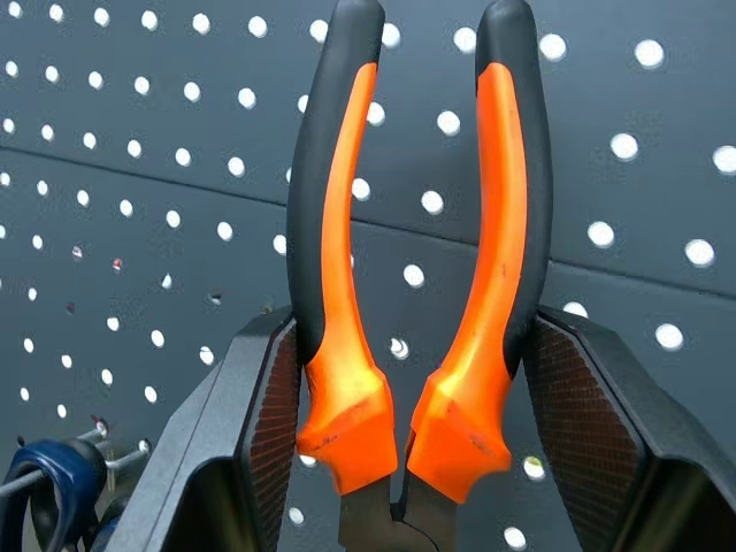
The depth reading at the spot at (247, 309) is 15.4 cm.
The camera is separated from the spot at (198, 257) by 16.1 cm.
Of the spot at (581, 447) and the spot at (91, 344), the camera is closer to the spot at (581, 447).
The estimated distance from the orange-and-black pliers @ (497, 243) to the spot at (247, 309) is 9.7 cm.
